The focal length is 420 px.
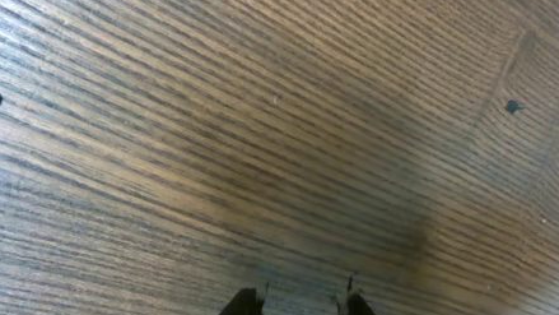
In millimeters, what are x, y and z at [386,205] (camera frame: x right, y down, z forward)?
(34, 15, 128)

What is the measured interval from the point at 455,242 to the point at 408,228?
0.021 metres

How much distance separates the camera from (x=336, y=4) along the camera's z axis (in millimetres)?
113

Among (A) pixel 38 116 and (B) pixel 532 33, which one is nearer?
(A) pixel 38 116

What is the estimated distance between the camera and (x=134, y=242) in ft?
0.355

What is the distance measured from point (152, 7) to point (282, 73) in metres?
0.035

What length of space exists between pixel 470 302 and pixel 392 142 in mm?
70

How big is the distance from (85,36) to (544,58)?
0.461 feet

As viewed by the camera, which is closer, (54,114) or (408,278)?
(54,114)

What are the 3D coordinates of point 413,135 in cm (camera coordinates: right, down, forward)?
(4.2, -0.7, 12.6)

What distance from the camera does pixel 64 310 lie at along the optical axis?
0.348 feet

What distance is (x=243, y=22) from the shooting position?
0.107 m

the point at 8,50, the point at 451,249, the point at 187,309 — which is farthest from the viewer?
the point at 451,249

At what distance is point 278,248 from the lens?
12.0 centimetres

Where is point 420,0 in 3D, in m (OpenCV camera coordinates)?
(0.042, -0.046, 0.119)

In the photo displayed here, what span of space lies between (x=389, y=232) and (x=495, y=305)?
0.196ft

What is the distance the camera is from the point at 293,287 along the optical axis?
4.85 inches

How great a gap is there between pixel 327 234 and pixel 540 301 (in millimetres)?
100

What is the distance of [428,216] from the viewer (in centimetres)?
13.3

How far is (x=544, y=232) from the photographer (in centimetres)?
15.0

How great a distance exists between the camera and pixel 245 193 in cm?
11.4

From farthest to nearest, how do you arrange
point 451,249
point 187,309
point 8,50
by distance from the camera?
point 451,249, point 187,309, point 8,50
